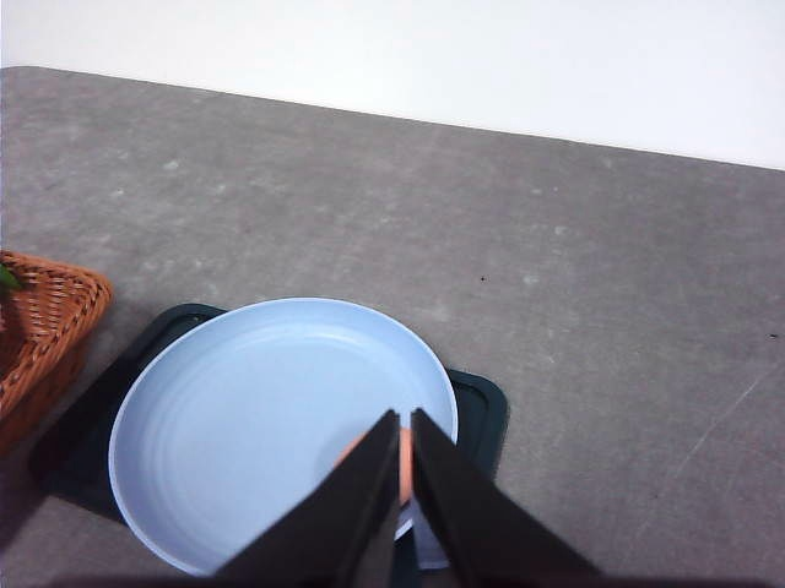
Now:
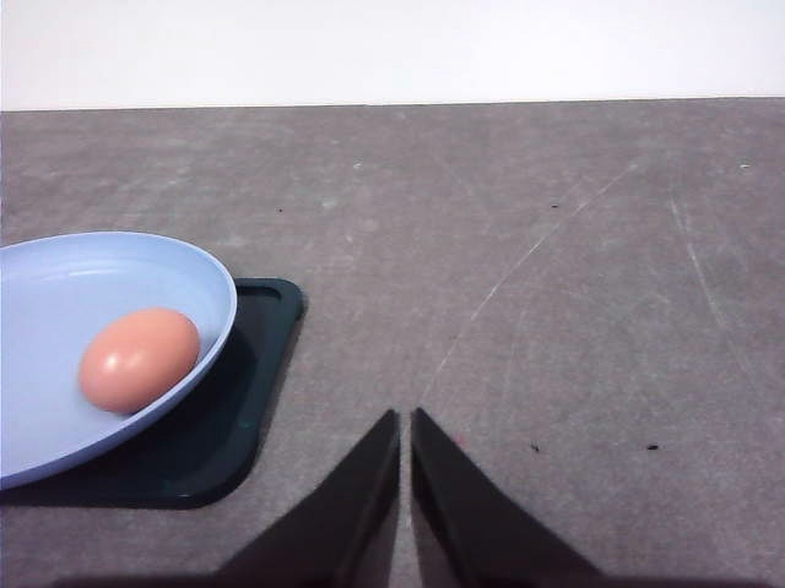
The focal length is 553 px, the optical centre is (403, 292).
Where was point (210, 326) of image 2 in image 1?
hidden
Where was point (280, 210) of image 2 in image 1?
[482, 278]
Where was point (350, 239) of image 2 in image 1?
[551, 334]
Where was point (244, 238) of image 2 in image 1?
[450, 310]
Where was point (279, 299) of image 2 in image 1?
[486, 406]
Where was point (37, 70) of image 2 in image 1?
[265, 62]
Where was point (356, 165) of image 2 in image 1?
[558, 230]
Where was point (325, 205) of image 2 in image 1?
[527, 281]
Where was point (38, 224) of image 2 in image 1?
[270, 252]
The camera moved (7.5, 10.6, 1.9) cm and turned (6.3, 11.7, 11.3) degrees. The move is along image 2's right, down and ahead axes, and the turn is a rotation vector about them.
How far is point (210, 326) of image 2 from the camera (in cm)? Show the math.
Match in image 1: hidden, so can't triangulate
Depth by eye ≈ 31.1 cm
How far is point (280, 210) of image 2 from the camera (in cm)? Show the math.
Match in image 1: (482, 278)
Lens distortion: small
With the camera's turn undone = (482, 278) rotated by (-6.3, -11.7, -11.3) degrees = (371, 335)
Disparity in y = 335 - 210 = 125 px
Pixels from centre = 335 - 292 = 43 px
Depth = (focal length · move down - pixels from centre · move ahead) / disparity = (553 · 10.6 - 43 · 1.9) / 125 = (5861.8 - 81.7) / 125 = 5780.1 / 125 = 46.2 cm
